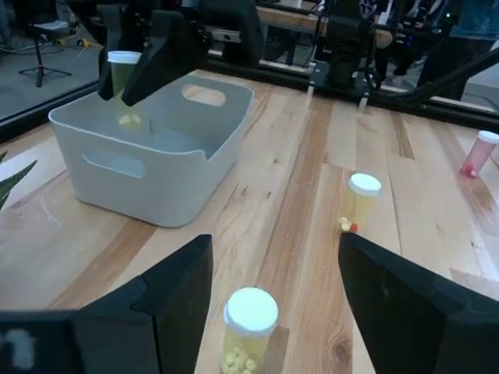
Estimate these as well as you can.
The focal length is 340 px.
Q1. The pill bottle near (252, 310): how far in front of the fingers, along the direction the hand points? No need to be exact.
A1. About 5 cm.

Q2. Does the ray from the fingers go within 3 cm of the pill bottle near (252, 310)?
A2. Nope

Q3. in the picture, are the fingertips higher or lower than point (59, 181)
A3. Lower.

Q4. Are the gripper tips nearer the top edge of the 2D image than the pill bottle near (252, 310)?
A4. Yep.

